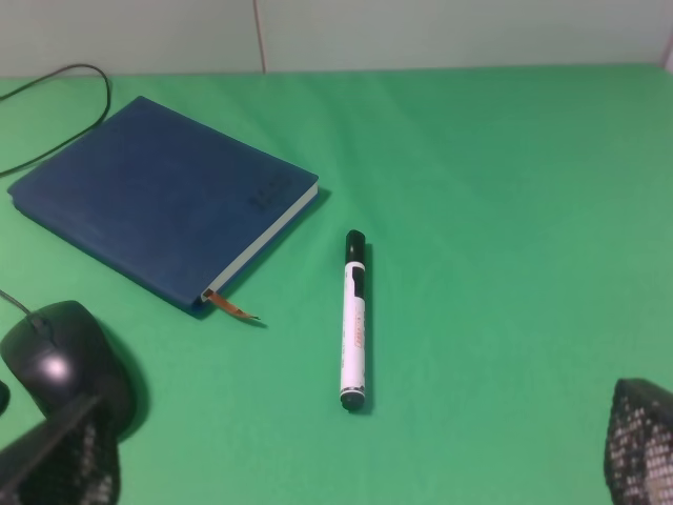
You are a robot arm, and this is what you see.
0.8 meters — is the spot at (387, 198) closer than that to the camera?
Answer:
yes
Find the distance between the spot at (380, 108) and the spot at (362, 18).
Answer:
My estimate is 0.087 meters.
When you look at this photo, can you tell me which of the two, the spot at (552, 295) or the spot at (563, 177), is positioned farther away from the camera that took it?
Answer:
I'd go with the spot at (563, 177).
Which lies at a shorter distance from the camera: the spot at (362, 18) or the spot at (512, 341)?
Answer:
Pretty sure it's the spot at (512, 341).
